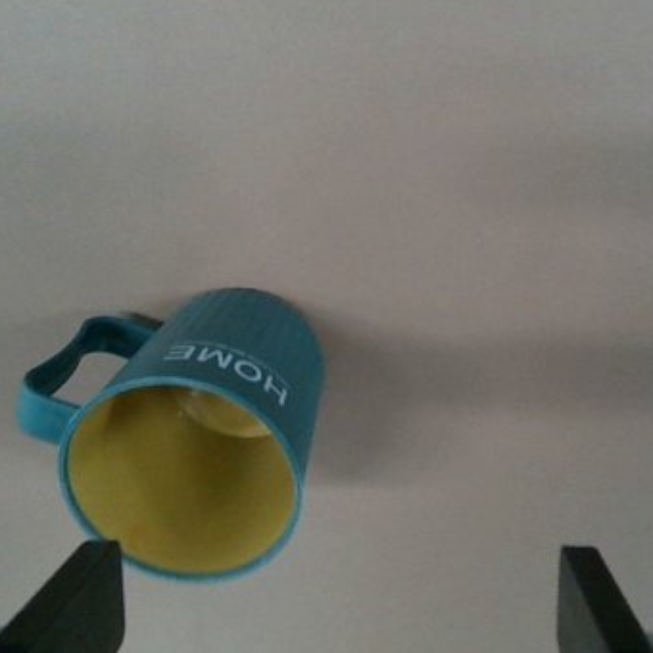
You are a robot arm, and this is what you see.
Prompt: Which way, left or right, should you tell someone standing behind the camera and facing the same way to turn so the handle is straight ahead?
Response: Left.

Prompt: Which side edge of the image is the cup close to, right or left?
Response: Left.

Prompt: After turning this image a quarter turn counterclockwise, is the handle above or below the cup?
Response: Below.

